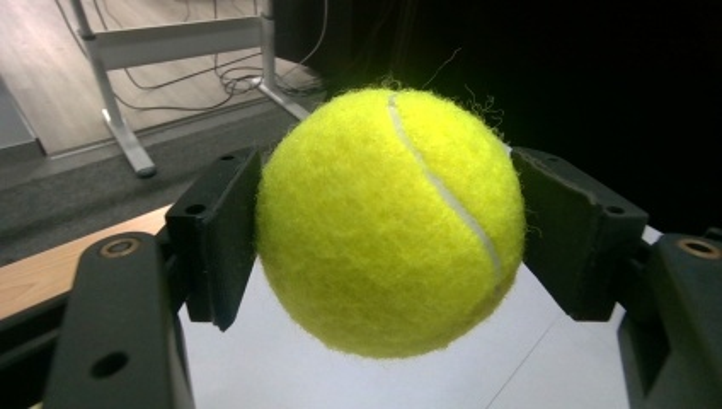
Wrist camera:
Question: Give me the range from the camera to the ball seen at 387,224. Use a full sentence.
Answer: The distance between the lens and the ball seen at 387,224 is 0.078 m.

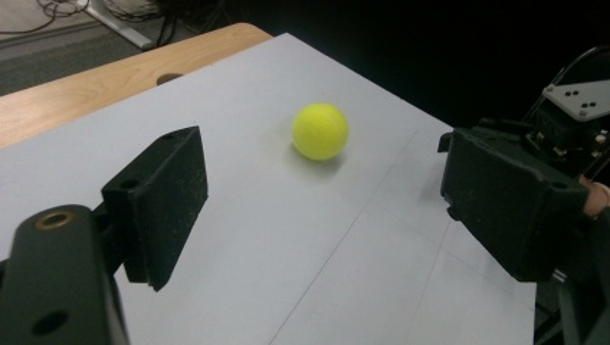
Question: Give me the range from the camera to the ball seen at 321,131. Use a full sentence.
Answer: The distance between the lens and the ball seen at 321,131 is 0.341 m.

